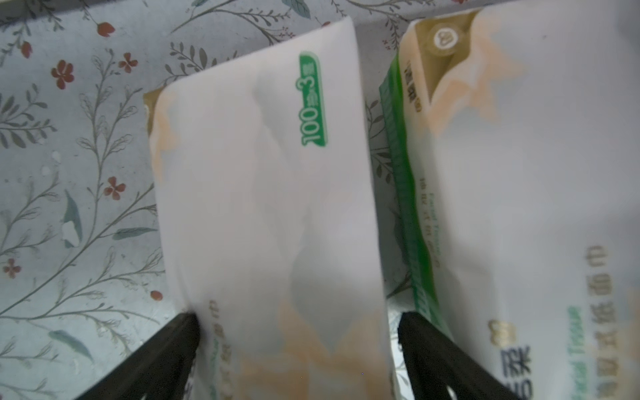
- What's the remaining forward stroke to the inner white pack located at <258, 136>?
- Around 1.6 cm.
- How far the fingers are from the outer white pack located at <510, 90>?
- Around 10.8 cm.
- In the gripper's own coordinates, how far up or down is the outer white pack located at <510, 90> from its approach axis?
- 8.5 cm up.
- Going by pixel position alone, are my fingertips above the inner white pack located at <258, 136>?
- No.
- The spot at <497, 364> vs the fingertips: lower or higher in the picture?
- Lower.
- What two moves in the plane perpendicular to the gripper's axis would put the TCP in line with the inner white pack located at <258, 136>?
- 1.6 cm left / 7.1 cm up.
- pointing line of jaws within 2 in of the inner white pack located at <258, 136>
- No.
